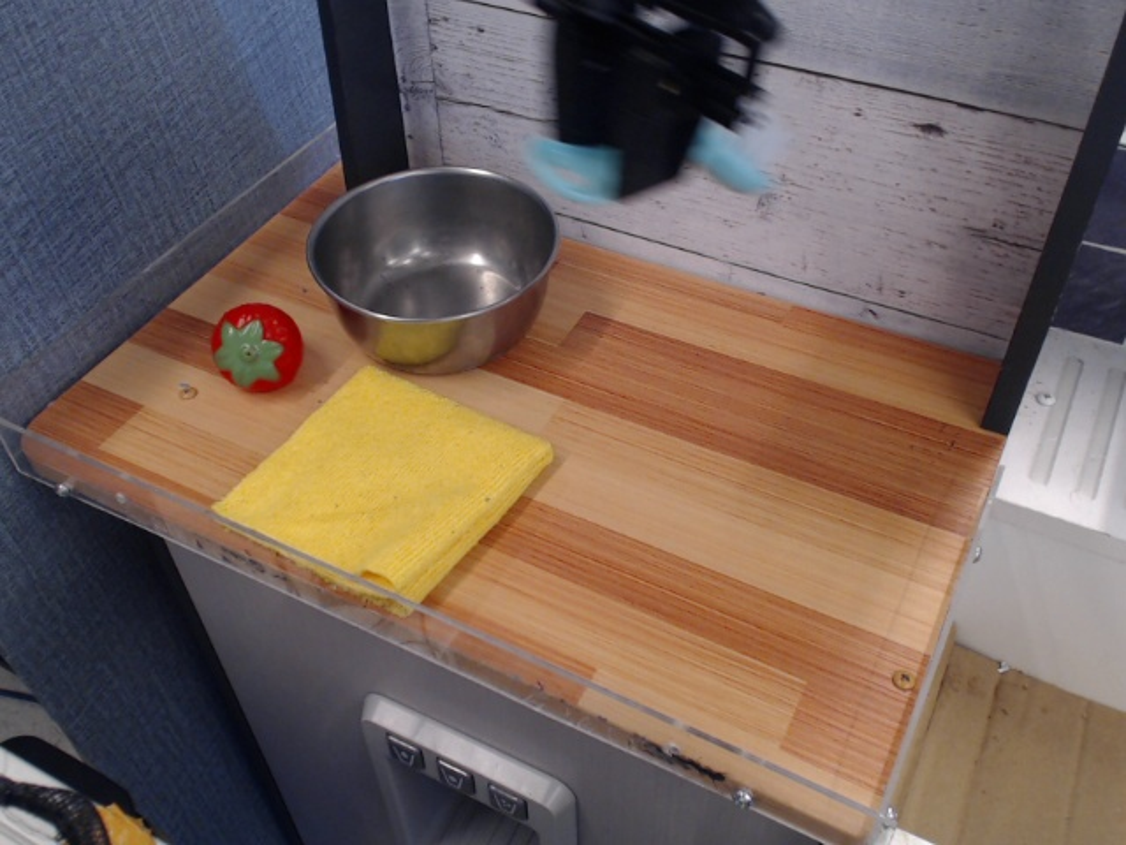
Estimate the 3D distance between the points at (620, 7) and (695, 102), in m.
0.05
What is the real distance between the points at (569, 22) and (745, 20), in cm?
6.2
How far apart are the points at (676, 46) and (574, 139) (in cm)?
6.0
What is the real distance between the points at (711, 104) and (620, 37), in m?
0.04
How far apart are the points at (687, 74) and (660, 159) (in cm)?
3.7
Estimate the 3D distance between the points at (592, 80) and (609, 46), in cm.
1.6
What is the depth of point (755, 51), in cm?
28.7
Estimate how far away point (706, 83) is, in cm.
30.0
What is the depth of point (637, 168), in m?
0.33
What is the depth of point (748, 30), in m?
0.28
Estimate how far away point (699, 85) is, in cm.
30.2
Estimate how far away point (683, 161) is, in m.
0.34
